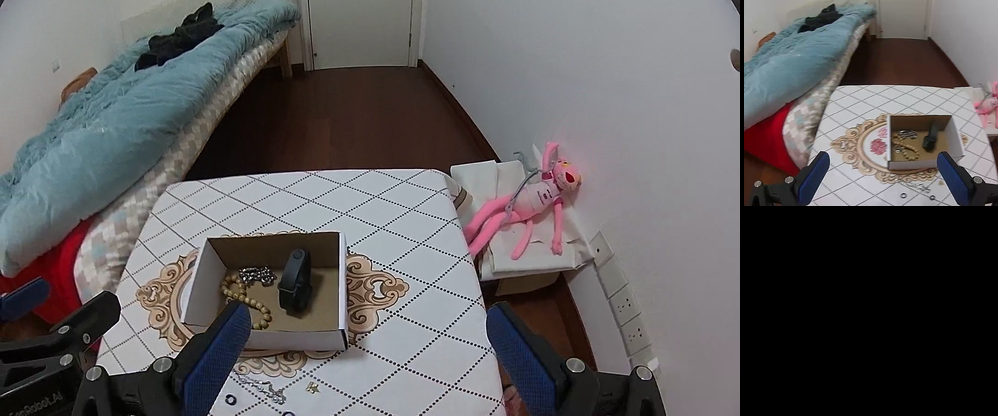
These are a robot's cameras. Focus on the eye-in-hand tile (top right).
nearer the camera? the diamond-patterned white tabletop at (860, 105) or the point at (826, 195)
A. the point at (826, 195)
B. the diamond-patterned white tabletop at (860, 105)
A
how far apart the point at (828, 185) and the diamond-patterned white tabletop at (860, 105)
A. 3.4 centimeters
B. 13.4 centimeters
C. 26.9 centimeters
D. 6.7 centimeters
C
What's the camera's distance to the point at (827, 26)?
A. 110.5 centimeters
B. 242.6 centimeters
A
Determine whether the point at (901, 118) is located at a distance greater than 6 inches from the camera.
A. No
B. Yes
B
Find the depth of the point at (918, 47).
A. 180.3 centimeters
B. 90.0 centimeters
A
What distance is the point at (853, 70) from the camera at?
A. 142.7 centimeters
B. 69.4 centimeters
A
